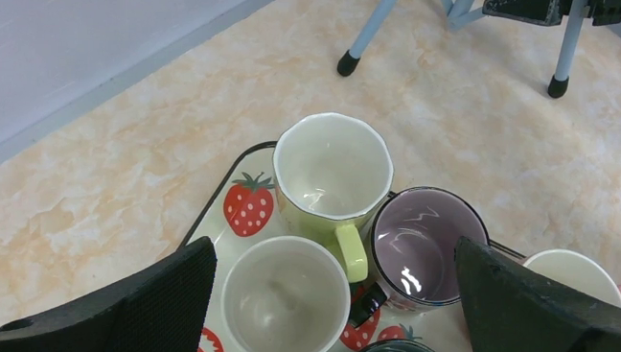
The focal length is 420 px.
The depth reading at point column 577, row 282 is 28.5 cm.
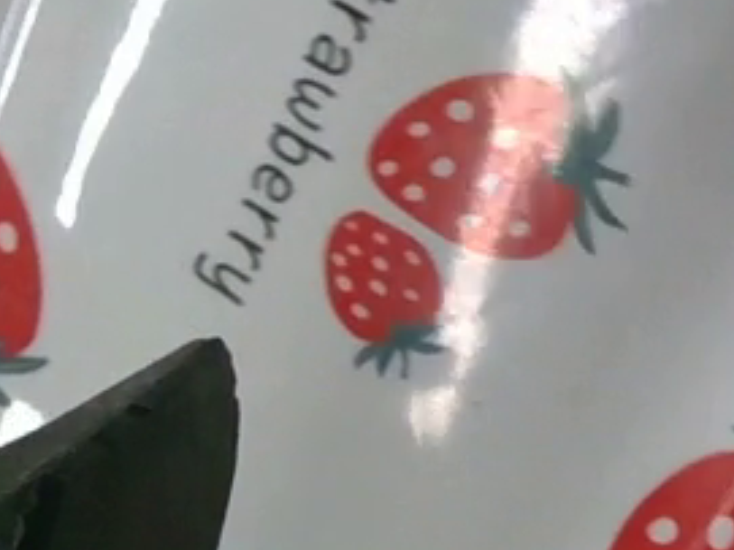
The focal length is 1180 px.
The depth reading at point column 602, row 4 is 26.2 cm.
